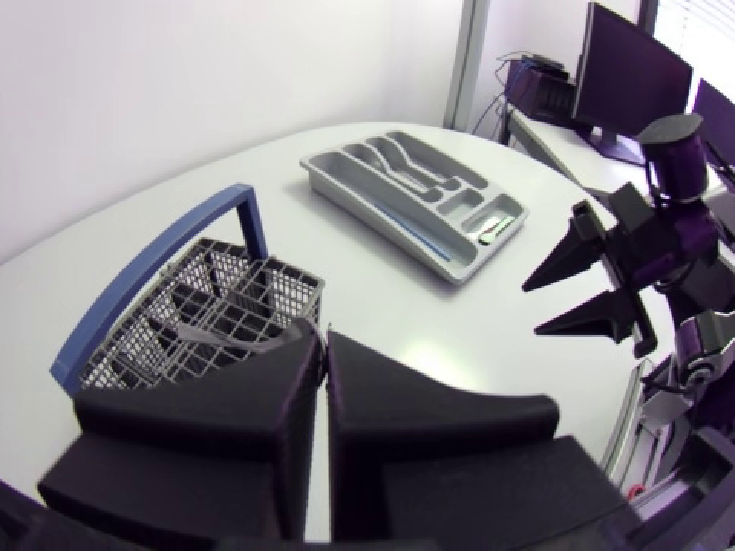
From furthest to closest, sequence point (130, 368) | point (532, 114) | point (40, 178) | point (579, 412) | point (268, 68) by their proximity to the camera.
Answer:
1. point (532, 114)
2. point (268, 68)
3. point (40, 178)
4. point (579, 412)
5. point (130, 368)

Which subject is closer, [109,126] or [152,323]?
[152,323]

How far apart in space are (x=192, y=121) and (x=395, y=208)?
456mm

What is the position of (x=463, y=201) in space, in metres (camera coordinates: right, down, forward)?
(0.182, -0.137, 0.627)

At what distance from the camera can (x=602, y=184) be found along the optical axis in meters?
0.861

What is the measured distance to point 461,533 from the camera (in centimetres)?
2.9

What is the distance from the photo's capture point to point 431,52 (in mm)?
1032

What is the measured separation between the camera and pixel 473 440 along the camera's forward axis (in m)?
0.040

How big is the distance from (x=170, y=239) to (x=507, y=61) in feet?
5.459

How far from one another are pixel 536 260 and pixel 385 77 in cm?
74.0

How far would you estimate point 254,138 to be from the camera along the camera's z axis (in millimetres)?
748

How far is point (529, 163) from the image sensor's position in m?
0.853

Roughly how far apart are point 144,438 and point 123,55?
0.673 metres

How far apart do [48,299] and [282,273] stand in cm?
42.0

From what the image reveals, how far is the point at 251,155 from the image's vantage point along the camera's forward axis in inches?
27.96

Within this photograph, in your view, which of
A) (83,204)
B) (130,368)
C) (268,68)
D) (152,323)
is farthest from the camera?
(268,68)

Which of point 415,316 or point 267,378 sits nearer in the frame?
point 267,378

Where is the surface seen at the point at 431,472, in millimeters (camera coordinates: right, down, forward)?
(9, 25, 39)

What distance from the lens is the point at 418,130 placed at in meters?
0.903

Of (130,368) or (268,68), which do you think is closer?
(130,368)

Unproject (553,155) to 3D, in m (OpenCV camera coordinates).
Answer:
(0.612, -0.370, 0.958)

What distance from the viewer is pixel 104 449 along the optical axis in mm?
33

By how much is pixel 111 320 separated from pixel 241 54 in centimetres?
66.1
